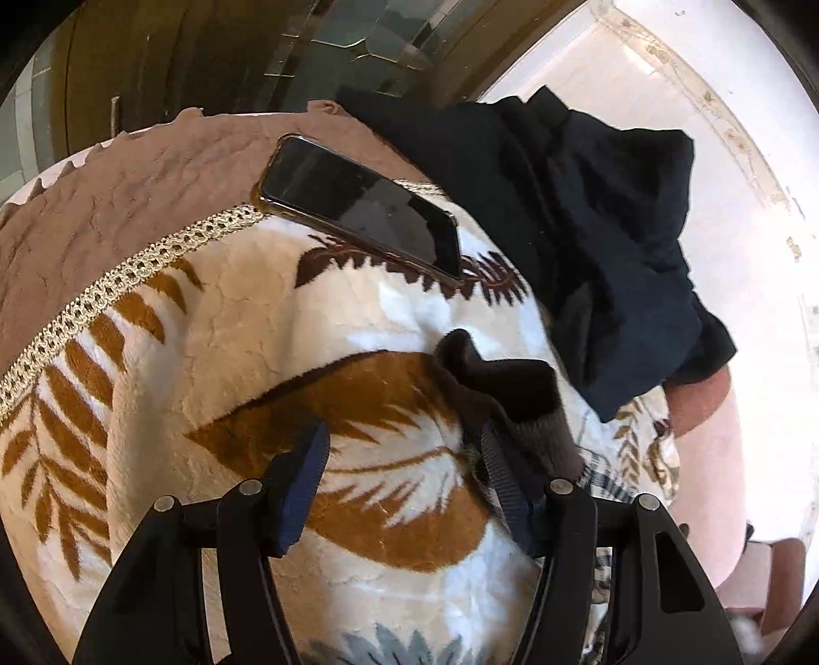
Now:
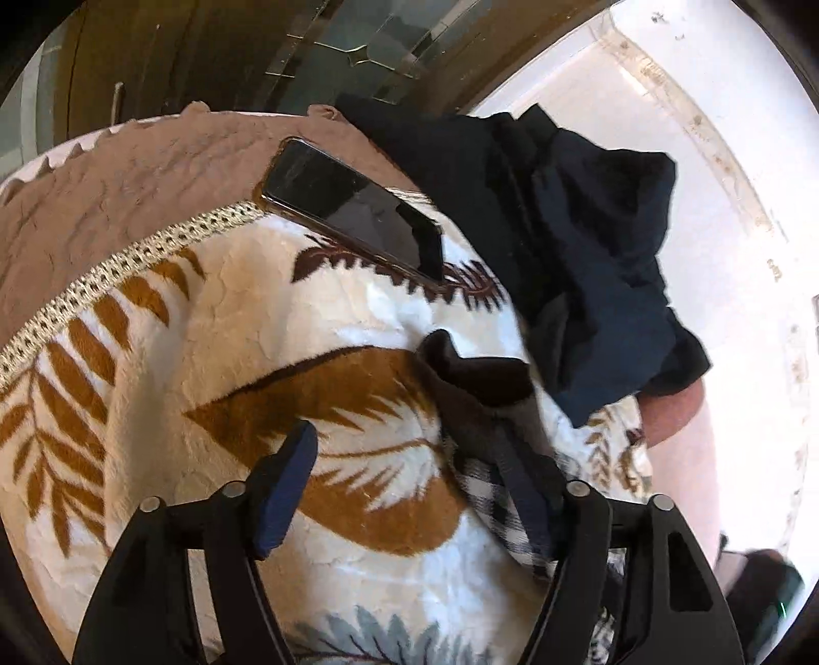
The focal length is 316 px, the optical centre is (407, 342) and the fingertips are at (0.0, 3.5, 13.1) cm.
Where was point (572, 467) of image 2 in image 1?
[600, 464]
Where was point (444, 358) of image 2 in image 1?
[462, 360]
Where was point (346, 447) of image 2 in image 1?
[361, 462]
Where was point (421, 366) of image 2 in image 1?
[438, 370]
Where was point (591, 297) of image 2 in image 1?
[615, 286]
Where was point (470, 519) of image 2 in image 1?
[494, 528]
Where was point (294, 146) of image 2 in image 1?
[292, 143]
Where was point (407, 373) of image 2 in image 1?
[425, 378]
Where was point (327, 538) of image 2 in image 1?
[343, 557]
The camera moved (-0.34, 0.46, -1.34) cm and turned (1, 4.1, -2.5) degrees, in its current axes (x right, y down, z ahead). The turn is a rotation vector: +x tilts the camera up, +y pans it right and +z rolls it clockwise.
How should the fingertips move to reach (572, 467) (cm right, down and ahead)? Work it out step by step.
Match in image 1: (600, 464)
Lens distortion: too large to triangulate
Depth by eye ≈ 27.8 cm
Right of the camera ≈ 17.1 cm
Down from the camera ≈ 13.0 cm
From the fingertips = (right, down, depth) - fingertips = (17.1, 13.0, 27.8) - (0.0, 3.5, 13.1) = (17.1, 9.5, 14.7) cm
Would the fingertips close on that exact spot? no
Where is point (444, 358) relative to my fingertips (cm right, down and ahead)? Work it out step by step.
Match in image 1: (462, 360)
Lens distortion: small
Without the rotation = (462, 360) rotated by (-1, -4.1, 2.5) degrees = (438, 367)
Parallax in y = 367 - 358 = 9 px, too small to triangulate
Depth by eye ≈ 18.3 cm
Right of the camera = (x - centre x) * depth / focal length = (444 - 407) * 18.3 / 316 = 2.1 cm
Down from the camera = (y - centre y) * depth / focal length = (358 - 342) * 18.3 / 316 = 0.9 cm
From the fingertips = (right, down, depth) - fingertips = (2.1, 0.9, 18.3) - (0.0, 3.5, 13.1) = (2.1, -2.6, 5.2) cm
Would the fingertips close on that exact spot? no
